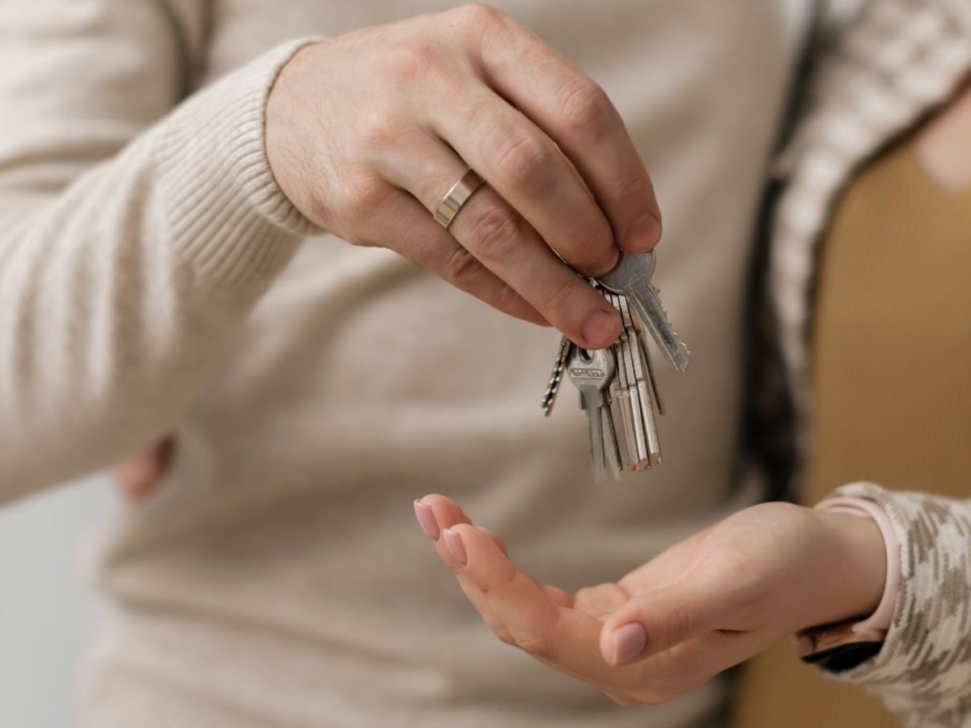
the bunch of keys z-depth - 521 millimetres.
farther target (the silver key at pixel (x=630, y=387), pixel (x=328, y=343)) - Pixel (x=328, y=343).
true distance pixel (x=511, y=266) to the bunch of keys at pixel (x=621, y=372) - 61 millimetres.
line length the silver key at pixel (x=630, y=387) to pixel (x=328, y=343) - 265 millimetres.
less depth (pixel (x=54, y=283) vs pixel (x=511, y=266)) - Pixel (x=511, y=266).
pixel (x=496, y=477) range from camera - 751 millimetres.
